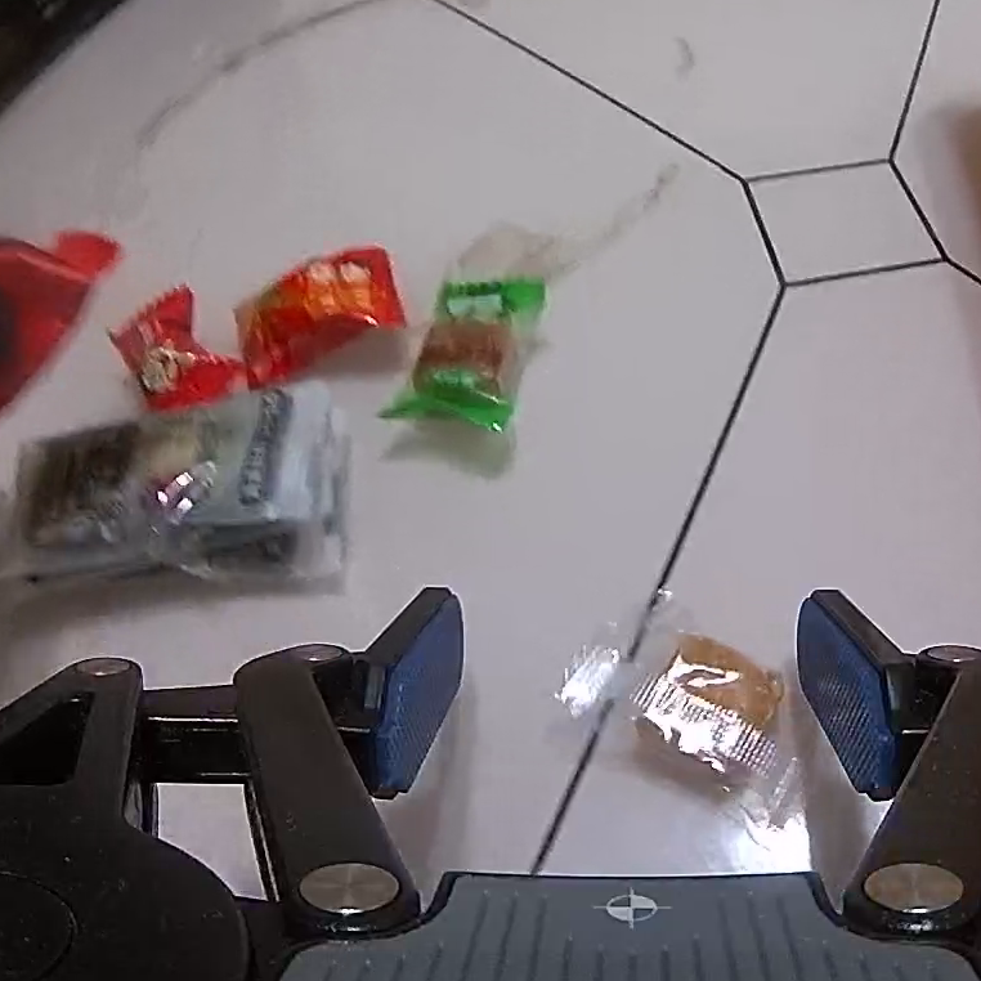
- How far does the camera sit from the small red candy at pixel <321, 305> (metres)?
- Roughly 0.226 metres.
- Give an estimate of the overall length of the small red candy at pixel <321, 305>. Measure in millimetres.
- 44 millimetres end to end.
